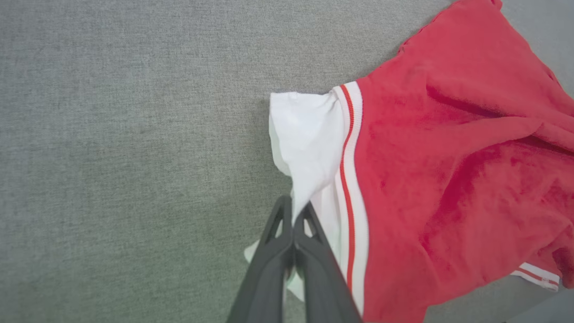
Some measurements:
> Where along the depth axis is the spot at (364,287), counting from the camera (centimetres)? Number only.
15.2
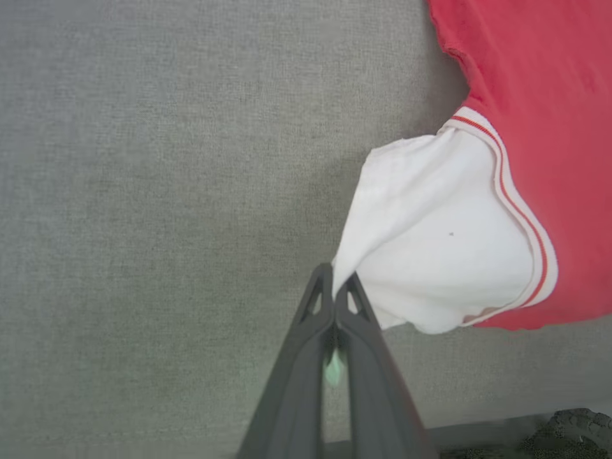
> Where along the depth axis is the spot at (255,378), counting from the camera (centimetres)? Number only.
18.4
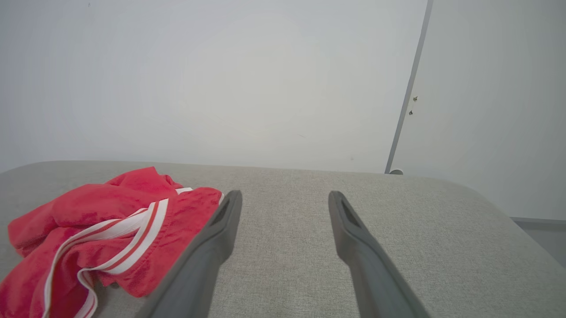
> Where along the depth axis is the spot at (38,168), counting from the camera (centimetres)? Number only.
46.7
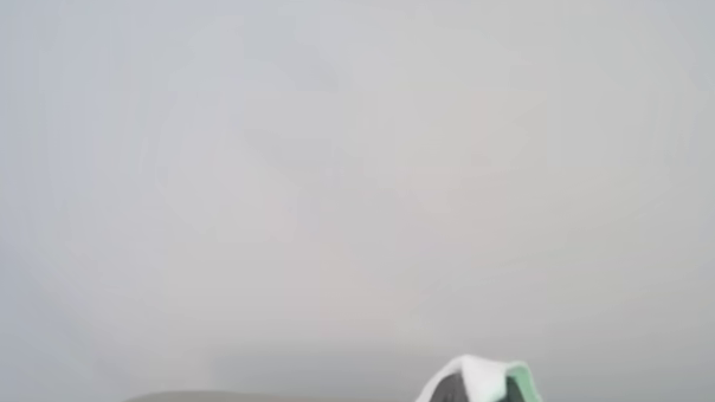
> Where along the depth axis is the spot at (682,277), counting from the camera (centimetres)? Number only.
46.1
